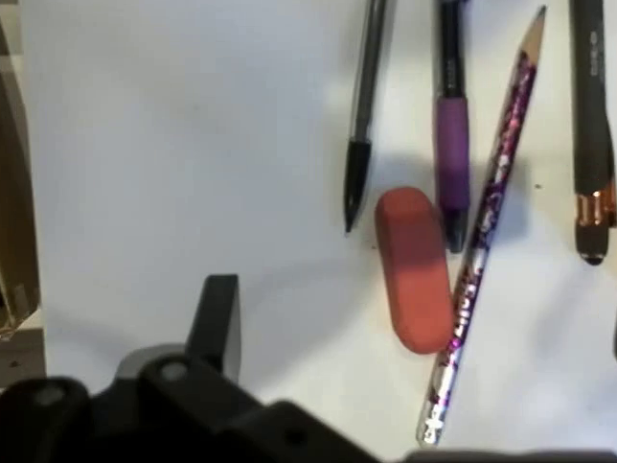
**Question:** Now find how far point 524,275 is from point 88,1. (in centimeters)
**Answer:** ~18.4 centimetres.

**Question:** What depth would a depth sensor at the camera report for point 107,15 (centimeters)?
**Answer:** ~23.0 centimetres.

**Question:** depth of point 524,275
(in centimeters)
**Answer:** ~26.8 centimetres.

**Question:** the camera and point 417,45 more than 10 centimetres apart? Answer yes or no.
**Answer:** Yes.

